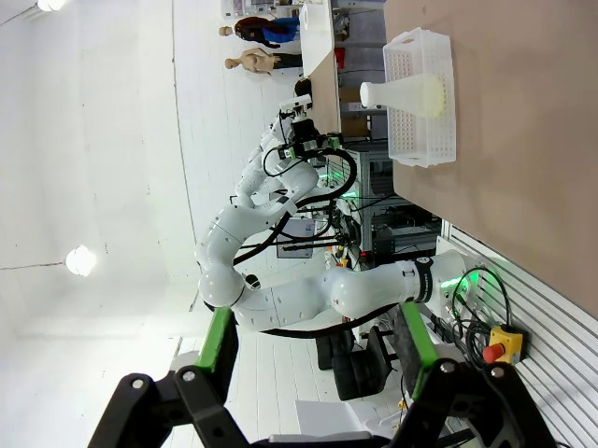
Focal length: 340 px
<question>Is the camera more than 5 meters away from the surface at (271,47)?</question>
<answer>No.</answer>
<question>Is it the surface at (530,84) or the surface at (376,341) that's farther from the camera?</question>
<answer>The surface at (376,341) is the farther one.</answer>
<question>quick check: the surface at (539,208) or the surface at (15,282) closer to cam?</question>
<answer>Should be the surface at (539,208).</answer>
